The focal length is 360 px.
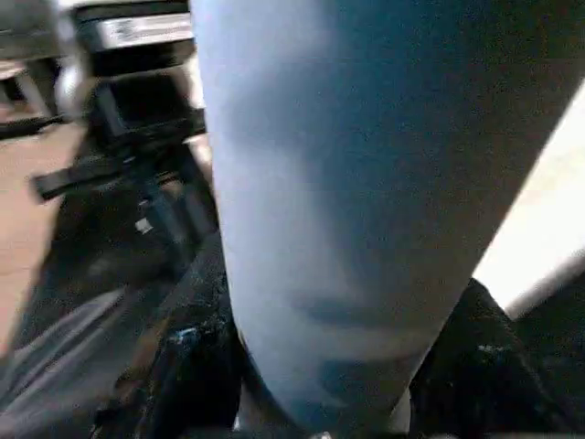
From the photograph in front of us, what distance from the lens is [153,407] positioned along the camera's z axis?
0.05 metres

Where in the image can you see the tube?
(321, 201)
